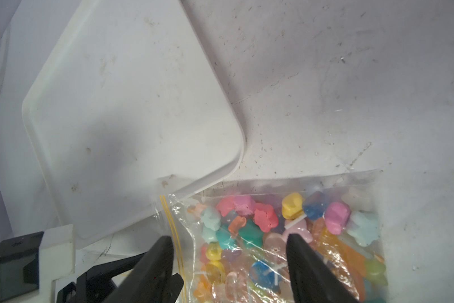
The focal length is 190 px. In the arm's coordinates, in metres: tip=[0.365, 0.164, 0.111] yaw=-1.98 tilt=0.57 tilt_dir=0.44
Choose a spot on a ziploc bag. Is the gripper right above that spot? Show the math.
Ziploc bag: at (239, 226)
Where the gripper would land: (273, 185)
Offset right in the picture ≈ -0.029 m
Offset up in the picture ≈ -0.039 m
Picture right, in the arm's axes = (cos(yaw), sin(yaw)) = (cos(-1.98), sin(-1.98)) = (-0.398, -0.917)
Picture up, in the arm's axes = (-sin(yaw), cos(yaw)) = (0.917, -0.398)
Move = offset right * picture right + offset up * picture up = -0.029 * (-0.398, -0.917) + (-0.039) * (0.917, -0.398) = (-0.024, 0.042) m
Goal = tip + move = (0.365, 0.164) + (-0.024, 0.042) = (0.341, 0.206) m
Distance to move = sqrt((-0.024)^2 + 0.042^2) = 0.048 m
Lined up (within 0.02 m)? 0.048 >= 0.02, so no
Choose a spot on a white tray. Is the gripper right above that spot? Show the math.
White tray: at (132, 125)
Where the gripper would land: (273, 185)
Offset right in the picture ≈ -0.184 m
Offset up in the picture ≈ 0.051 m
Picture right, in the arm's axes = (cos(yaw), sin(yaw)) = (cos(-1.98), sin(-1.98)) = (-0.398, -0.917)
Picture up, in the arm's axes = (-sin(yaw), cos(yaw)) = (0.917, -0.398)
Move = offset right * picture right + offset up * picture up = -0.184 * (-0.398, -0.917) + 0.051 * (0.917, -0.398) = (0.120, 0.148) m
Goal = tip + move = (0.365, 0.164) + (0.120, 0.148) = (0.485, 0.312) m
Distance to move = sqrt(0.120^2 + 0.148^2) = 0.191 m
Lined up (within 0.02 m)? 0.191 >= 0.02, so no
